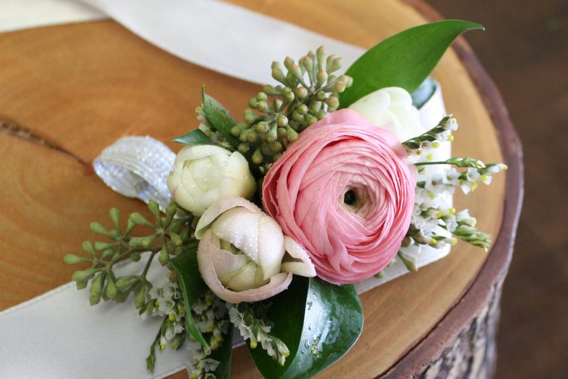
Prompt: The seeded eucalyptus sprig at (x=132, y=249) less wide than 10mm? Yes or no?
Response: no

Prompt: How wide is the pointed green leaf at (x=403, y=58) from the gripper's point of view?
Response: approx. 19mm

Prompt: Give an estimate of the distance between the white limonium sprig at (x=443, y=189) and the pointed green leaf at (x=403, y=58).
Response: approx. 52mm

